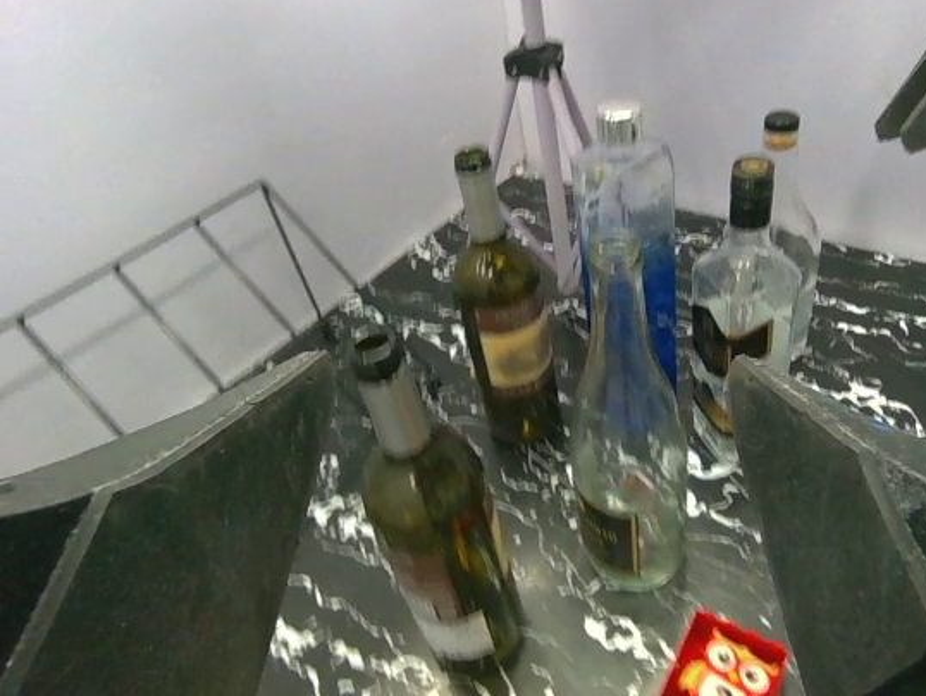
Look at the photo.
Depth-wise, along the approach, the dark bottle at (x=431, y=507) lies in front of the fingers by 66 mm.
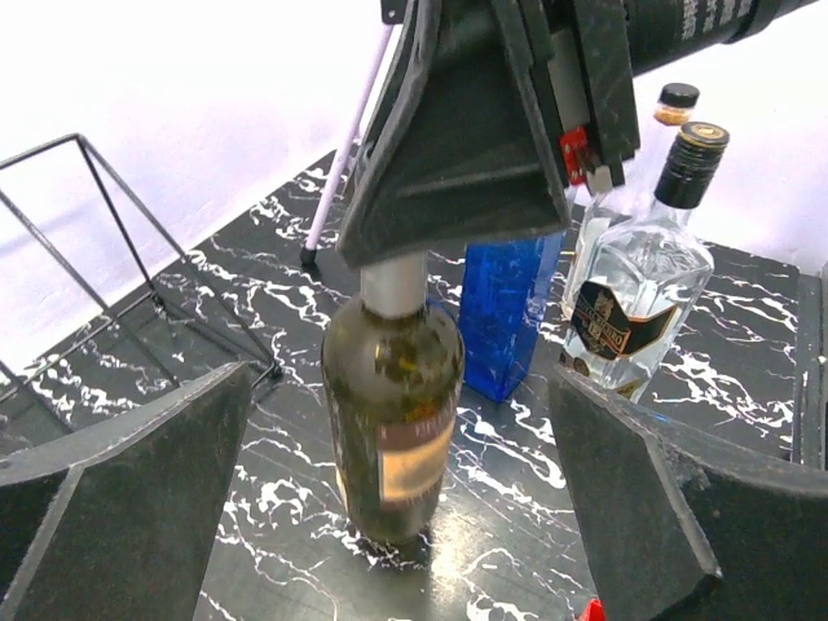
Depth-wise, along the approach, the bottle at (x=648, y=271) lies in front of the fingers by 160 mm.
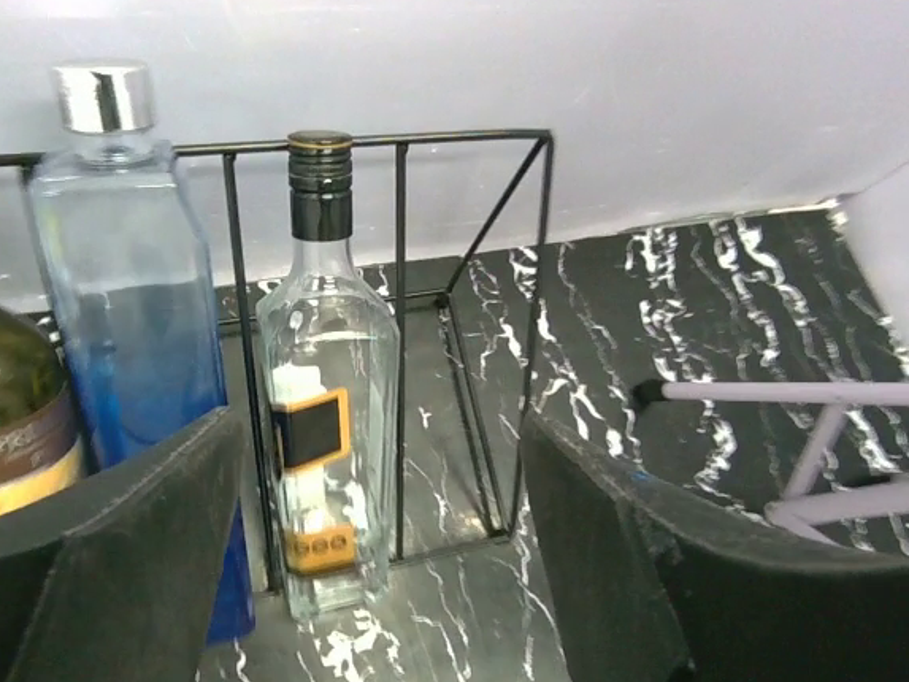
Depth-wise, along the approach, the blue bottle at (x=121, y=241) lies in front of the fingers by 98 mm.
